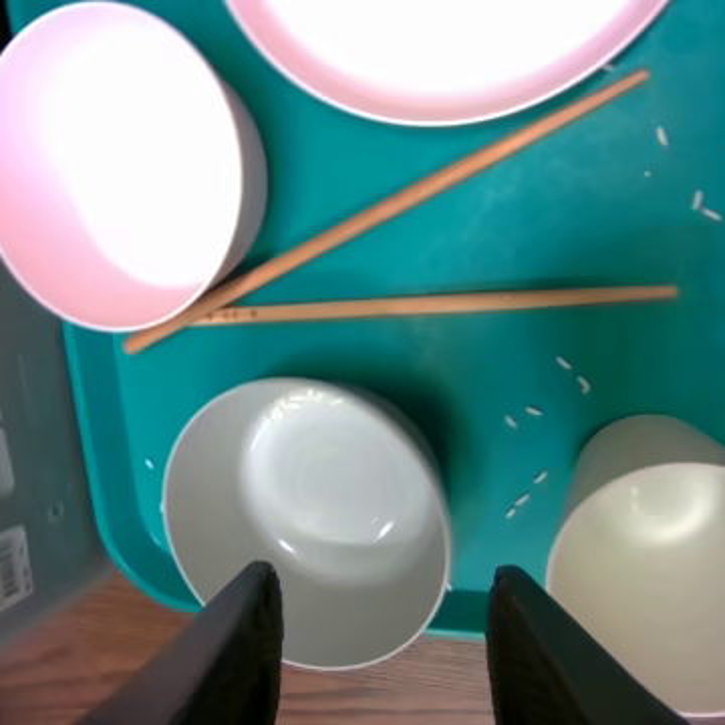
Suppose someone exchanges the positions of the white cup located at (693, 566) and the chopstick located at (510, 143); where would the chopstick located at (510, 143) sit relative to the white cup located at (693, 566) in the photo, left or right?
right

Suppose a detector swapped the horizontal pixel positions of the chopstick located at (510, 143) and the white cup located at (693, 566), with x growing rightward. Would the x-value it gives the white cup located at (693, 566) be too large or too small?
too small

